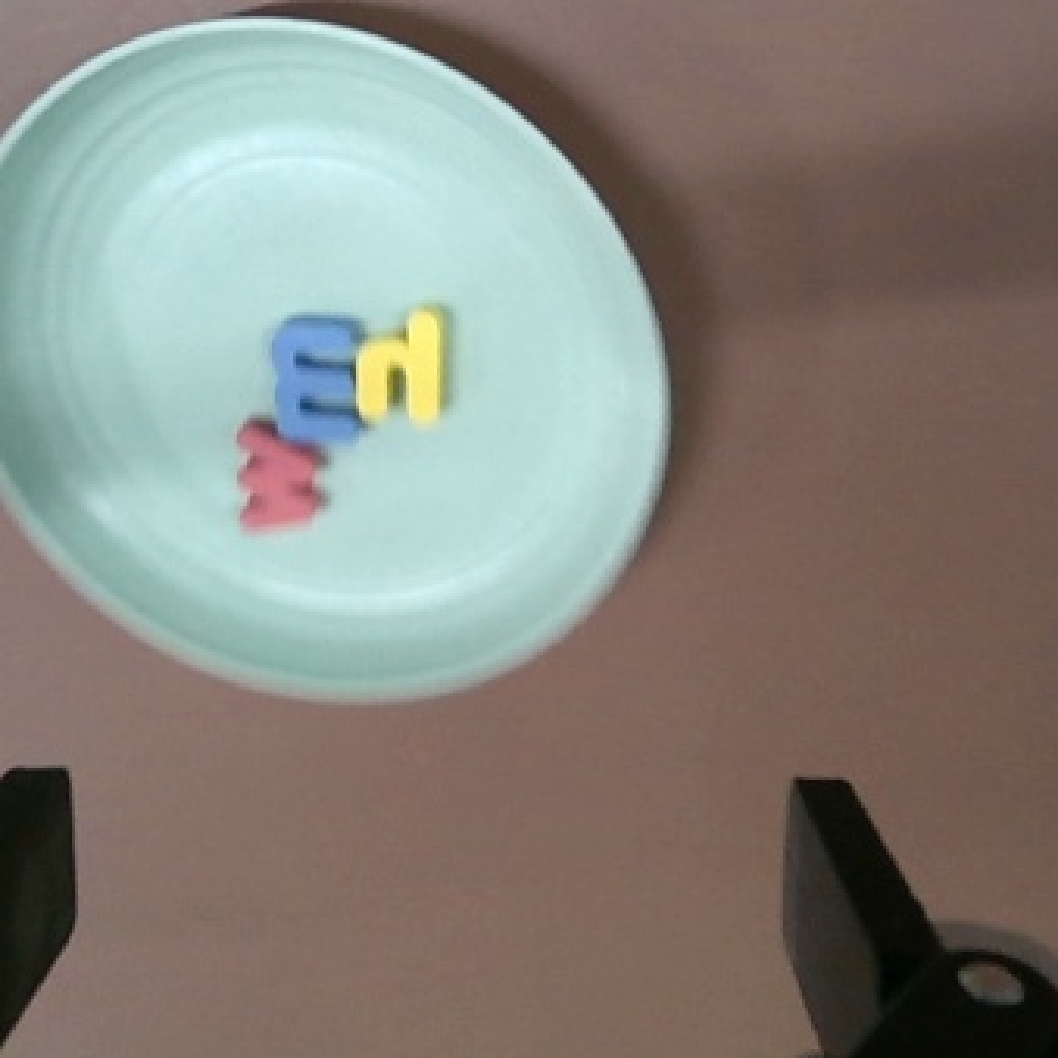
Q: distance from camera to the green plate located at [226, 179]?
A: It's roughly 327 mm from the lens.
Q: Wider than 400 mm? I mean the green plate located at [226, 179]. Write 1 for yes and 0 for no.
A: 0
